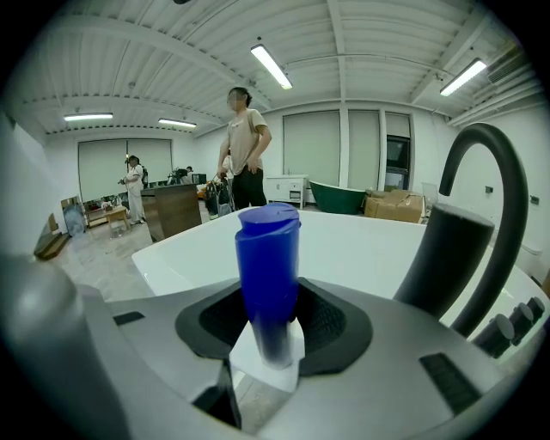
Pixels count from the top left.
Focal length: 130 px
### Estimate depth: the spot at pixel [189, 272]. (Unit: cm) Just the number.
26.3

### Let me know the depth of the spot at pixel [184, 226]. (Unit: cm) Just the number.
124.4

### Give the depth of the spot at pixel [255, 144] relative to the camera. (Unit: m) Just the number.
1.114

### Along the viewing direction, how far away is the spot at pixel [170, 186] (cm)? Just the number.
105.3

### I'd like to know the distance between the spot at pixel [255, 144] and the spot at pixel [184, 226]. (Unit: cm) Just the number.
112.2

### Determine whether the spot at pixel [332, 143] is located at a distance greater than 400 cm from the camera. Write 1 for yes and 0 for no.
0

